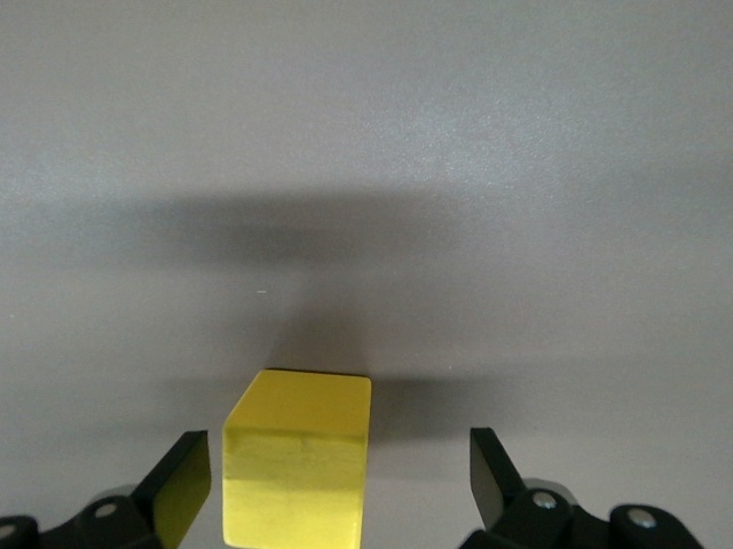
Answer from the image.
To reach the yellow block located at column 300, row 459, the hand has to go left.
